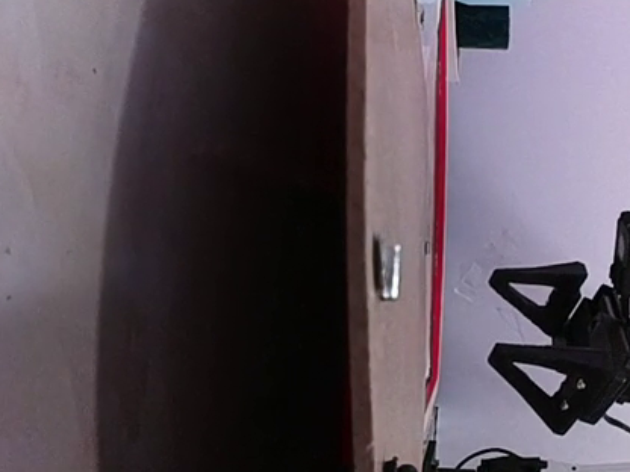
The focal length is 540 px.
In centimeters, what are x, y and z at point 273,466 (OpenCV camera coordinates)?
(-1.3, 6.5, 14.1)

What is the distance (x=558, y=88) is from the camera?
0.783 meters

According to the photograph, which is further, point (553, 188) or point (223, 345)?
point (553, 188)

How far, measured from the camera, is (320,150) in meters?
0.175

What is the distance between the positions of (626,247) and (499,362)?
117mm

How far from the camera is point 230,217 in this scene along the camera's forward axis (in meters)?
0.115

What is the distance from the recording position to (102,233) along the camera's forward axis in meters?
0.074

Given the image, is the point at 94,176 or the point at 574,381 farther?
the point at 574,381

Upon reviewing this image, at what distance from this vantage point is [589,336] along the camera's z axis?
13.42 inches

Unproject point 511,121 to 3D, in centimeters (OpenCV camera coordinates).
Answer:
(31.3, -18.4, 80.6)

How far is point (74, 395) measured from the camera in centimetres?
6.8

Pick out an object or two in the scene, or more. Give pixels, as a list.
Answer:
- board (388, 132)

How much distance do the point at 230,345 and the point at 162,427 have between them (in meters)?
0.030

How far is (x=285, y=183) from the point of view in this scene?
14.6 cm

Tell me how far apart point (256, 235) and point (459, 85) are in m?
0.785

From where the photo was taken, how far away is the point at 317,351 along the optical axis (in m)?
0.179

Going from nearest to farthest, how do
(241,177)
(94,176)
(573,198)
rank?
(94,176) → (241,177) → (573,198)

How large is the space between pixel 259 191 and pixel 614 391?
0.304 meters
